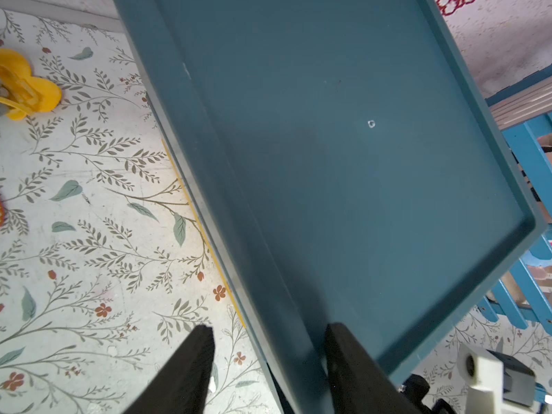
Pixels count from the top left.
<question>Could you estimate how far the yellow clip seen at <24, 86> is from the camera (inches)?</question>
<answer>10.2 in</answer>
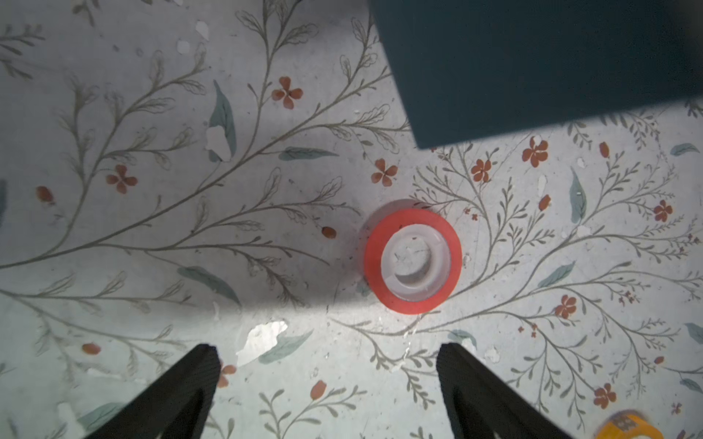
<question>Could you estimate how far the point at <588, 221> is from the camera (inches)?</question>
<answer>5.8 in</answer>
